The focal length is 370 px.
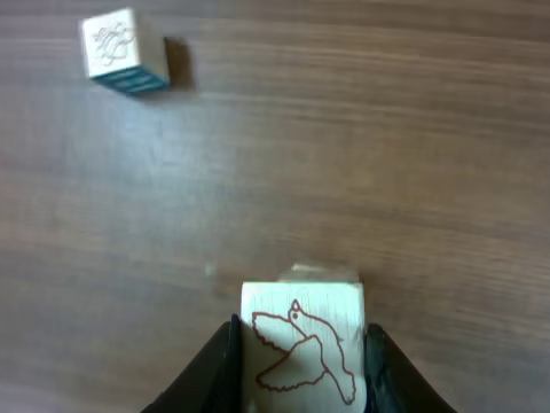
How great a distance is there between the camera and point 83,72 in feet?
0.776

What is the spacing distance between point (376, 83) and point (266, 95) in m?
0.061

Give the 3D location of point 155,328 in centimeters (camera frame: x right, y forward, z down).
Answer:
(-6.9, 22.3, 7.1)

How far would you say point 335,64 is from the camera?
0.201m

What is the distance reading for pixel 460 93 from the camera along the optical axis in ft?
0.610

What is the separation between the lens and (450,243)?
18.6 centimetres

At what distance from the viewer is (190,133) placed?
220 millimetres

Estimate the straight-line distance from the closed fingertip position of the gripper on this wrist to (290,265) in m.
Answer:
0.111

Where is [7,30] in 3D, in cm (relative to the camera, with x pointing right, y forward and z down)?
(-16.9, 24.9, -11.2)

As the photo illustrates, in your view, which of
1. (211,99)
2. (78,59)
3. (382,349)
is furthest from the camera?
(78,59)

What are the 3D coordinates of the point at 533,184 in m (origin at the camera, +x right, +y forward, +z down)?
(0.131, 0.177, -0.011)

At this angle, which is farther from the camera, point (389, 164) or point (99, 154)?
point (99, 154)

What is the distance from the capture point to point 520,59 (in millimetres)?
179

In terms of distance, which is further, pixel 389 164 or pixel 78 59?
pixel 78 59

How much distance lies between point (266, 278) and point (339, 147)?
82mm

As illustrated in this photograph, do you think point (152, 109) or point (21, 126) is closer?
point (152, 109)

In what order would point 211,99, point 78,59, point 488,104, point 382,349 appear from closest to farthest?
point 382,349 → point 488,104 → point 211,99 → point 78,59

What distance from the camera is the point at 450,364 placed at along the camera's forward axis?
185mm

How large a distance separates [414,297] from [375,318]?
0.076ft

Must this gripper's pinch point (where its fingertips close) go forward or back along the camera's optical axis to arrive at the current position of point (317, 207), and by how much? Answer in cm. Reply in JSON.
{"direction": "forward", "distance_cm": 10.8}

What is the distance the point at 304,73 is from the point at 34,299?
0.213 meters

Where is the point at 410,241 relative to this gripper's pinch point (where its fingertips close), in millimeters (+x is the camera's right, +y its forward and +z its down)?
(64, 96, -16)

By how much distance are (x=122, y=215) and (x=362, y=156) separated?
145 mm

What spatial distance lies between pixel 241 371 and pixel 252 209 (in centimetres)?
12.8

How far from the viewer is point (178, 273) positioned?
8.67 inches

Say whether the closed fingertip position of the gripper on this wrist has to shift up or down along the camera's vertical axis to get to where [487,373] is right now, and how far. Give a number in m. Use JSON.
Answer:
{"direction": "down", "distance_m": 0.051}

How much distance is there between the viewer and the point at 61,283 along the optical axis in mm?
237
